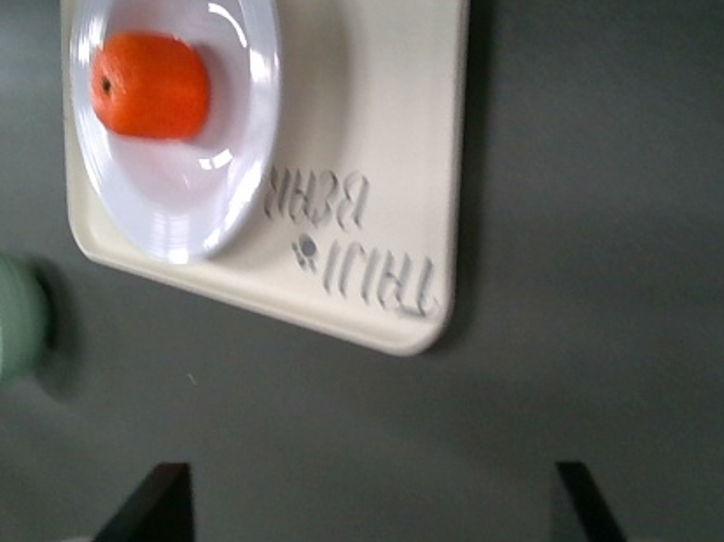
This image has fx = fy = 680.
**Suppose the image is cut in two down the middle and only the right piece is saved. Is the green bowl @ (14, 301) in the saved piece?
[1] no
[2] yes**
1

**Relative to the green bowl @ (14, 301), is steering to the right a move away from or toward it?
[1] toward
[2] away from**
2

